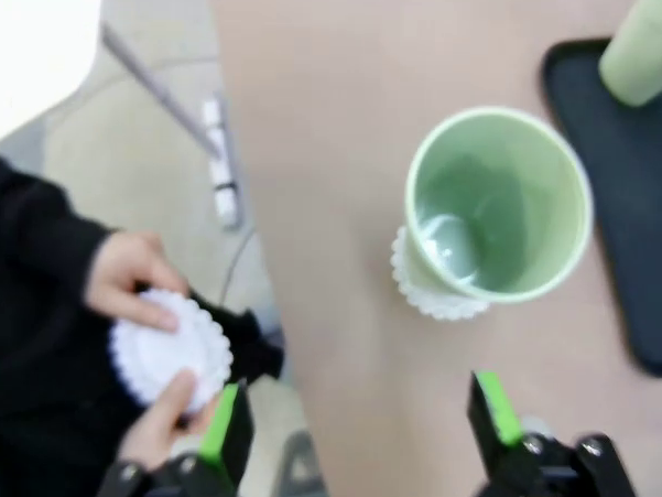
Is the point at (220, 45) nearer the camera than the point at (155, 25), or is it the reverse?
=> The point at (220, 45).
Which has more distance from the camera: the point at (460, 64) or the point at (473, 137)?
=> The point at (460, 64).
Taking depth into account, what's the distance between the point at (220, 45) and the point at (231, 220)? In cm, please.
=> Around 87.8 cm.
